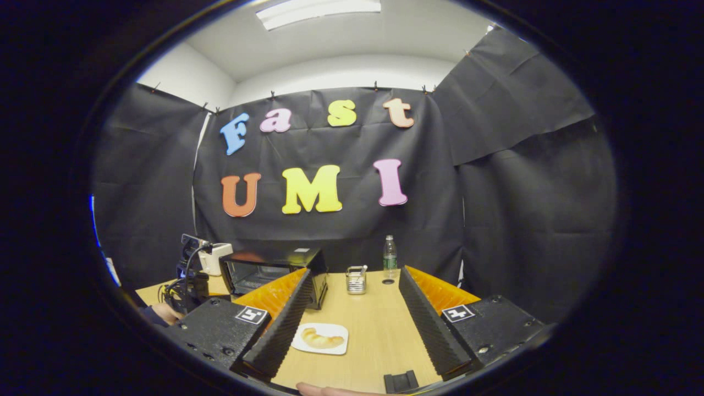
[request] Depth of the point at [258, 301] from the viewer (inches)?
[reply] 3.3
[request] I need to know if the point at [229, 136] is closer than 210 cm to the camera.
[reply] yes
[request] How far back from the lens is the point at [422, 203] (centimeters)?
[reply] 95.7
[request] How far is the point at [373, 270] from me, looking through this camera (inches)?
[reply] 35.8
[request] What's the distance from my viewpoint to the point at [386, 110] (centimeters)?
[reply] 109.5
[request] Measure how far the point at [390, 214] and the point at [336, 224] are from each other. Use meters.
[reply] 0.306
